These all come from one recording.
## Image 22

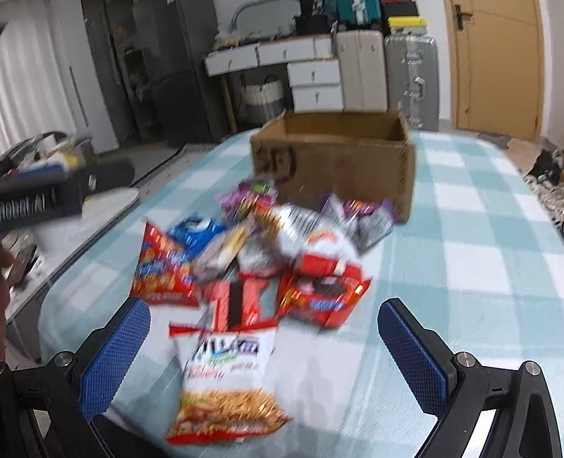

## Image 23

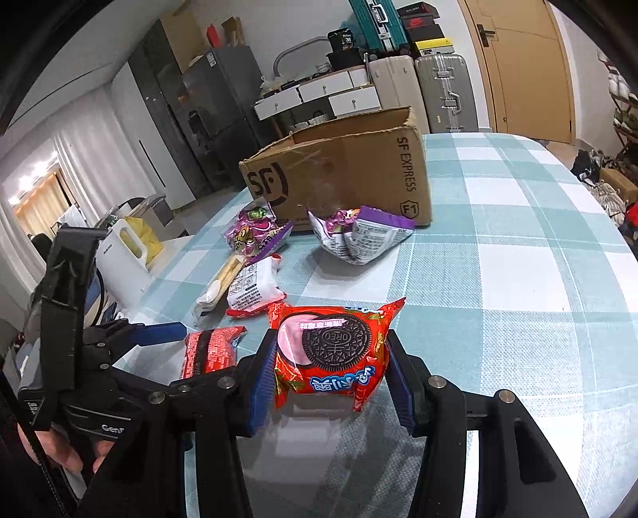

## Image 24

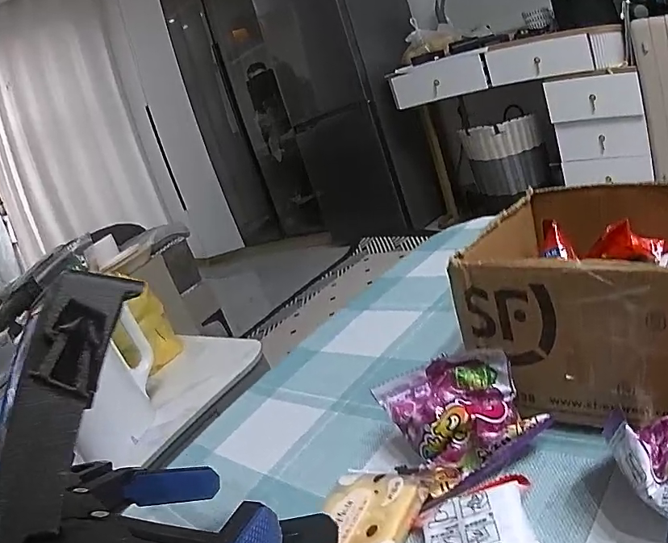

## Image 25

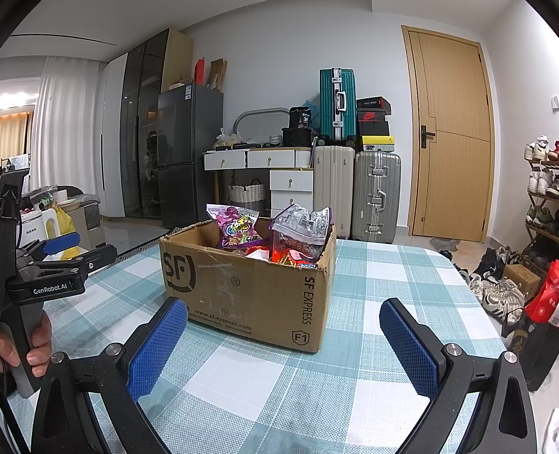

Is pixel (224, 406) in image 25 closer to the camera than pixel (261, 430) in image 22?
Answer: nope
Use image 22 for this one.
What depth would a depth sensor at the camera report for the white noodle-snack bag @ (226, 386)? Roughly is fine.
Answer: 145 mm
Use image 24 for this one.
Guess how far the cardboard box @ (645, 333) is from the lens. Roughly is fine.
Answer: 194 mm
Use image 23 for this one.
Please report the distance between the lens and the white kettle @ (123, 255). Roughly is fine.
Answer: 535 mm
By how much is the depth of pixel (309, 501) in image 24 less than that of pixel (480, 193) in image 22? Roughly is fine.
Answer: 62 mm
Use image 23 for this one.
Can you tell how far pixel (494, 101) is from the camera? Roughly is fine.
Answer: 1297 mm
